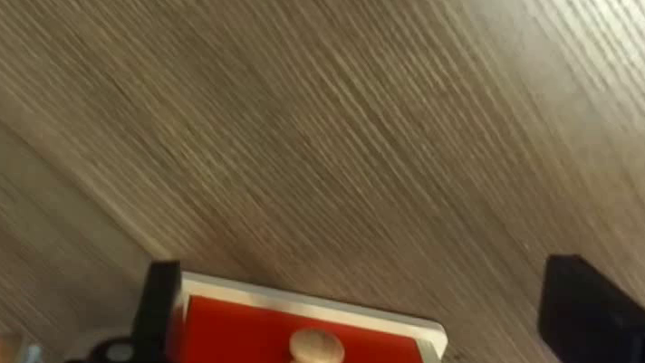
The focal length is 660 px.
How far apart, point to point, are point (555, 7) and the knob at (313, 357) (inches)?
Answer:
7.1
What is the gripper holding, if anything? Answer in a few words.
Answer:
Nothing that can be seen
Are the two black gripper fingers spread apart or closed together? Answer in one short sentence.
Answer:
The fingers are spread apart.
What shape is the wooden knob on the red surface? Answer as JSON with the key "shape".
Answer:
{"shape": "round"}
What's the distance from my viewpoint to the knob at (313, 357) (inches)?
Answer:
11.1
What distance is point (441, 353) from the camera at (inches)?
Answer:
13.7
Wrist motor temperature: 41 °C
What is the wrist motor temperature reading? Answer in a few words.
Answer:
41 °C
